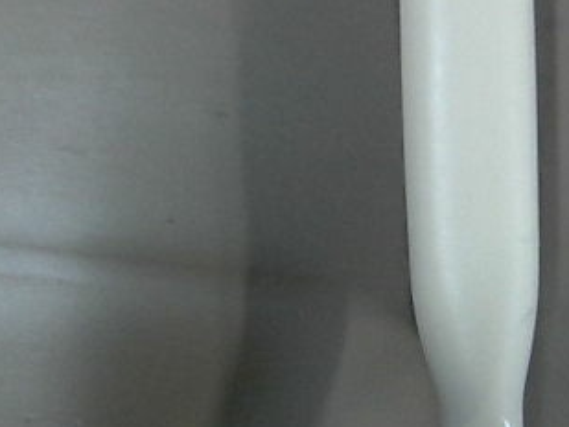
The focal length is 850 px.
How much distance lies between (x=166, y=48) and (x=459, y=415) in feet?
0.519

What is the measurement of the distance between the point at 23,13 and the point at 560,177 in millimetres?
198

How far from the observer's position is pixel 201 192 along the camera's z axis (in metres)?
0.304

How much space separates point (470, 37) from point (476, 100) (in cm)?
1.8

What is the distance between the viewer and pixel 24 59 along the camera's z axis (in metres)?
0.304

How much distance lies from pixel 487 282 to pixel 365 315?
0.230ft

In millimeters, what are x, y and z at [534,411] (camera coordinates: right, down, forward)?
(90, 72, 305)

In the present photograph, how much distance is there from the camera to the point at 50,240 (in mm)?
307

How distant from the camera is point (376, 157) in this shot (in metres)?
0.301

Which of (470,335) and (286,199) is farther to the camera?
(286,199)

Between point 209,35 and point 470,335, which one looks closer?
point 470,335

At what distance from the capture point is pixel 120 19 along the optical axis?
302 millimetres

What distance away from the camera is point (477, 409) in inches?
9.73

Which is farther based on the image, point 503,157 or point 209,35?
point 209,35

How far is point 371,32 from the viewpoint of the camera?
29.9cm

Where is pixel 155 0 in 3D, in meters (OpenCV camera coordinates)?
(-0.045, -0.074, 0.301)

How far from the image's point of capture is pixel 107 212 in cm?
30.6

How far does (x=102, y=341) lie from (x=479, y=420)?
0.137 m

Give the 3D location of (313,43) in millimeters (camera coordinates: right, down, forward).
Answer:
(10, -60, 300)

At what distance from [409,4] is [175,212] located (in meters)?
0.111

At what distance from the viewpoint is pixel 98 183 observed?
306mm
